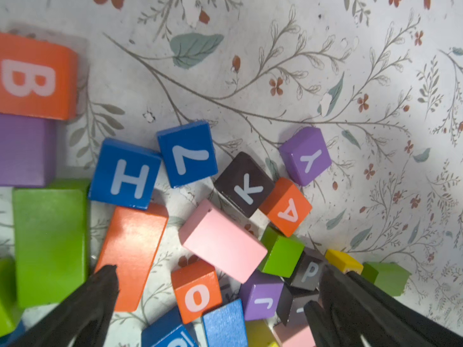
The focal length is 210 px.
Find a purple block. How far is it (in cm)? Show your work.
Position in the image: (5, 145)
Edges: (4, 186), (6, 114)
Apparent size = sqrt((6 - 4)^2 + (186 - 114)^2) = 72 px
Actual size ≈ 3.0 cm
Depth = focal length * actual size / apparent size = 210 * 3.0 / 72 = 8.8 cm
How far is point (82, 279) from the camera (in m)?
0.113
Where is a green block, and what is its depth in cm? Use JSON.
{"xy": [49, 210], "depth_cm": 10.1}
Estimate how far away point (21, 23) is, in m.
0.096
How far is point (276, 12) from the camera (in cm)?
13.6
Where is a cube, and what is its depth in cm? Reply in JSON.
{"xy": [30, 69], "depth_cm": 8.9}
